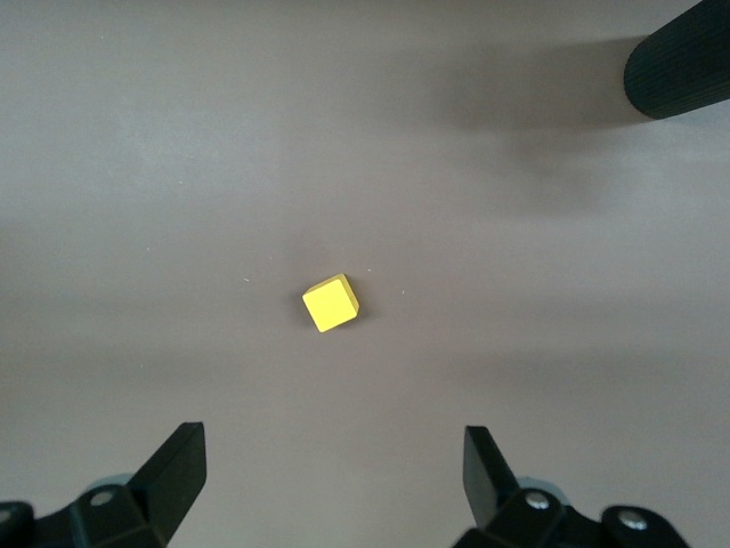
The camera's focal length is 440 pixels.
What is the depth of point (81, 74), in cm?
52.6
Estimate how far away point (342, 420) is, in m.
0.586
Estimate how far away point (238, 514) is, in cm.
61.6
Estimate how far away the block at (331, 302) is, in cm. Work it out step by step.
Actual span ≈ 5.4 cm
Edge pixels: (321, 282), (342, 324)
Span in pixels = √((342 - 321)² + (324 - 282)²) = 47 px
Depth = focal length · actual span / span in pixels = 440 · 5.4 / 47 = 50.6 cm
